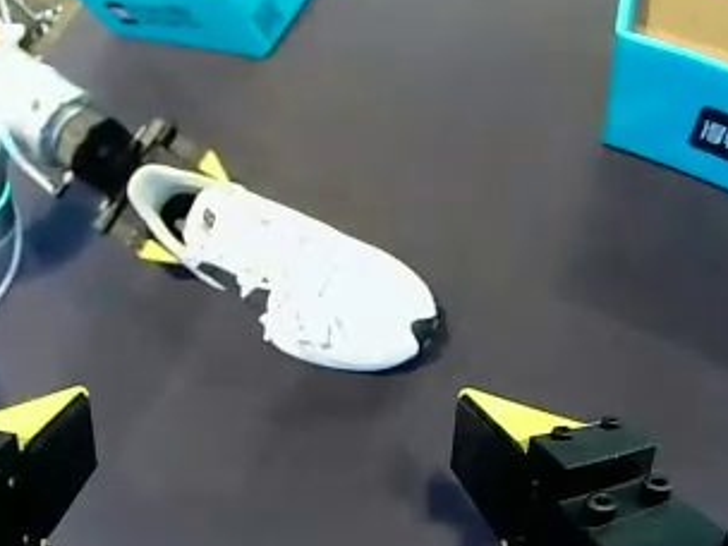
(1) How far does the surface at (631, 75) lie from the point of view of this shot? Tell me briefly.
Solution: Approximately 13 inches.
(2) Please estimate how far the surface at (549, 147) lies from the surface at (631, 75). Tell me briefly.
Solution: Around 5 inches.
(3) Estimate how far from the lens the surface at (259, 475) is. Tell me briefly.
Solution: It's about 16 inches away.
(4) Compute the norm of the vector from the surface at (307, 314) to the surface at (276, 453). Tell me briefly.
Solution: ~5 inches
